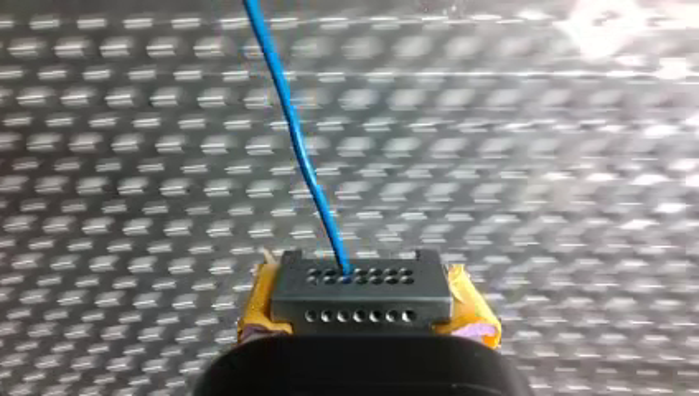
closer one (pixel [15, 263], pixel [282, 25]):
pixel [282, 25]
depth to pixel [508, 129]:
20.6 centimetres
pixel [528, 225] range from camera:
22.1 centimetres
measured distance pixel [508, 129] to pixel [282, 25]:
10.1 centimetres
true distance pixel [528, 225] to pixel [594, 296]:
4.9 centimetres
